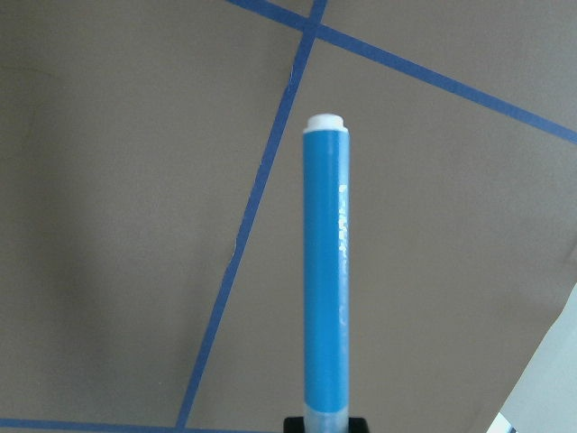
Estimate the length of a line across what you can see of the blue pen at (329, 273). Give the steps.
Real size ~ 1.4 cm
Edges: (304, 273), (347, 273)
Size in the image = 347 - 304 = 43 px
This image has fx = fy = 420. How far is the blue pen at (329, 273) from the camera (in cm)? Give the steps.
Distance from the camera = focal length * real size / size in the image = 420 * 1.4 / 43 = 13.7 cm
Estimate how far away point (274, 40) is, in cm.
31.3
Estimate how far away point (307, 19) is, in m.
0.313
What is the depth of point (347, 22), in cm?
32.0
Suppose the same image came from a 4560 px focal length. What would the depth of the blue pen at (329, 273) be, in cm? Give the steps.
Distance from the camera = focal length * real size / size in the image = 4560 * 1.4 / 43 = 148.5 cm
